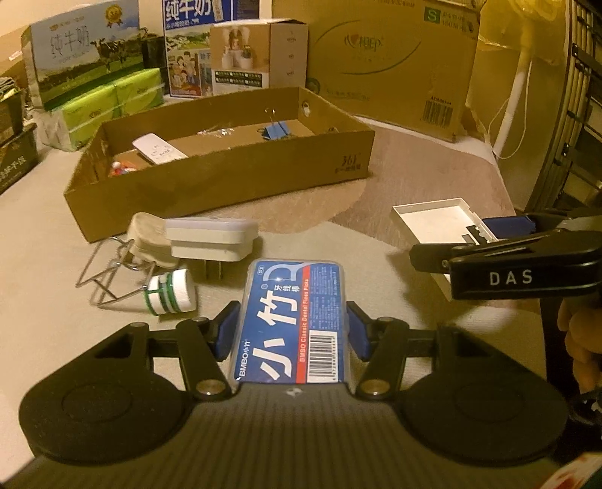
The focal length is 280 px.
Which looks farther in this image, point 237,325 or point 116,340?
point 237,325

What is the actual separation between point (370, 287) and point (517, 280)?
129 mm

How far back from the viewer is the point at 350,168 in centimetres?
31.6

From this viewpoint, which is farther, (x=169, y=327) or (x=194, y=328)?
(x=169, y=327)

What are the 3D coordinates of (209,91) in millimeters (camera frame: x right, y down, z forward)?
(-193, -335, 554)

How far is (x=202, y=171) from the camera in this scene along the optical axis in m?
0.242

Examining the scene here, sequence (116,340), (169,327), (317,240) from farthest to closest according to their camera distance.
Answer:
(317,240), (169,327), (116,340)

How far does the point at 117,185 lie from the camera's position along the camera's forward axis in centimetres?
21.1

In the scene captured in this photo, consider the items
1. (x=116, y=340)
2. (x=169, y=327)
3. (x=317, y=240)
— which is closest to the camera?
(x=116, y=340)

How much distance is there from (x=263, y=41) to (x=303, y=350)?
0.435 m

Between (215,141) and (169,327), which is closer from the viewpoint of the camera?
(169,327)

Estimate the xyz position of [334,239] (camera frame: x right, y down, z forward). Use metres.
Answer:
(0.037, 0.001, 0.257)

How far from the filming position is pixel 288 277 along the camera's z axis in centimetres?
14.7

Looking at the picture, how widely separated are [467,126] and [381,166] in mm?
390

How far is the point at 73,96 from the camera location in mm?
382

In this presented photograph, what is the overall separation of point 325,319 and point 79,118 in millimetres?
550

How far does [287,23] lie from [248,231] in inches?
15.49

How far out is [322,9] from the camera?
0.389 meters

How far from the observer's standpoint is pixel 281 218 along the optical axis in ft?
0.895

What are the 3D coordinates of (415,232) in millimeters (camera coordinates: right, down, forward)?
(93, -4, 202)

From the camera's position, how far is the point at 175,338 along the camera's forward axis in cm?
8.6

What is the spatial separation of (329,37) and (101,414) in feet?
1.885

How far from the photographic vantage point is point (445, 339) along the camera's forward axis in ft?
0.251
